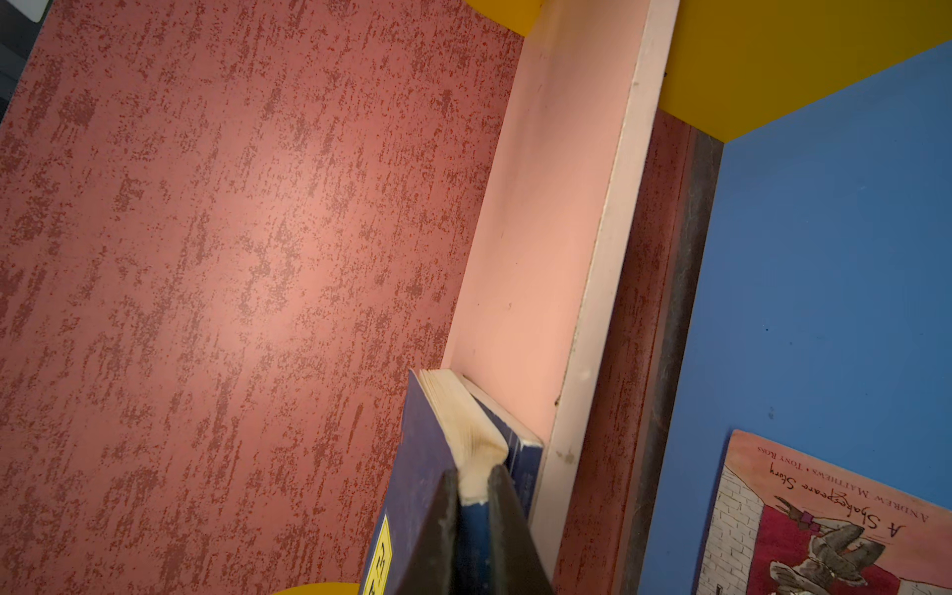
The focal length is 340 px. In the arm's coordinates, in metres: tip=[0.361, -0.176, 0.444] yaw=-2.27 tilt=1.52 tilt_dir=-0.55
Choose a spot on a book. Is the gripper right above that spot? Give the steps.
Book: at (811, 527)
Going straight down, the gripper lands at: (469, 489)
Error right in the image ≈ -0.070 m, ignoring height (the point only appears right of the landing spot because of the viewpoint)
Error up in the image ≈ 0.052 m, ignoring height (the point only appears below the landing spot because of the viewpoint)
Image right, in the arm's axes = (cos(yaw), sin(yaw)) = (cos(-2.27), sin(-2.27)) = (-0.644, -0.765)
Image up, in the arm's axes = (-sin(yaw), cos(yaw)) = (0.765, -0.644)
Move = error right × image right + error up × image up = -0.070 × (-0.644, -0.765) + 0.052 × (0.765, -0.644) = (0.085, 0.020) m
New position = tip + move = (0.361, -0.176) + (0.085, 0.020) = (0.446, -0.156) m
Length of the move = √(0.085² + 0.020²) = 0.087 m
Lined up (within 0.02 m)? 0.087 ≥ 0.02, so no
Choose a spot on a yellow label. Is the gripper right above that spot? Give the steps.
Yellow label: at (378, 561)
Going straight down, the gripper lands at: (469, 489)
Error right in the image ≈ -0.129 m
Error up in the image ≈ 0.022 m, ignoring height (the point only appears below the landing spot because of the viewpoint)
Image right, in the arm's axes = (cos(yaw), sin(yaw)) = (cos(-2.27), sin(-2.27)) = (-0.644, -0.765)
Image up, in the arm's axes = (-sin(yaw), cos(yaw)) = (0.765, -0.644)
Move = error right × image right + error up × image up = -0.129 × (-0.644, -0.765) + 0.022 × (0.765, -0.644) = (0.100, 0.085) m
New position = tip + move = (0.361, -0.176) + (0.100, 0.085) = (0.461, -0.091) m
Length of the move = √(0.100² + 0.085²) = 0.131 m
Lined up (within 0.02 m)? 0.131 ≥ 0.02, so no
